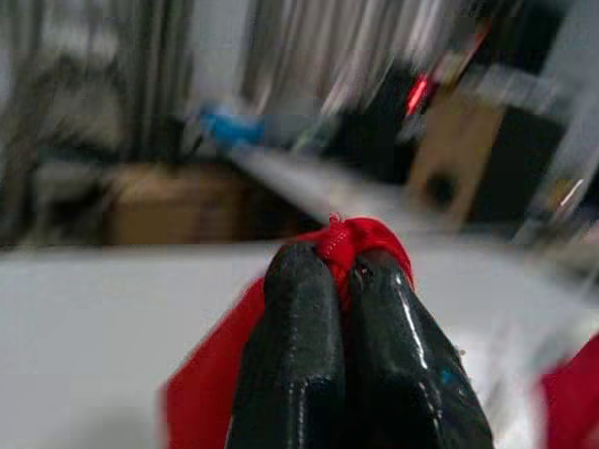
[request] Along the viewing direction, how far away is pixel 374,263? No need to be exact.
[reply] About 0.08 m
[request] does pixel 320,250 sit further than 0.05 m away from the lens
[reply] Yes
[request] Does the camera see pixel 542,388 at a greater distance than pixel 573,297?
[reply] No
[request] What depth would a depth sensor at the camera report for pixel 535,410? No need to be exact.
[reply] About 0.36 m
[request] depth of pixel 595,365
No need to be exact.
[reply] About 0.36 m
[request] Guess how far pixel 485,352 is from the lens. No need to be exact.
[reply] About 0.38 m
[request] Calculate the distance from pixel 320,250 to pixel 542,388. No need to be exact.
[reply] About 0.39 m
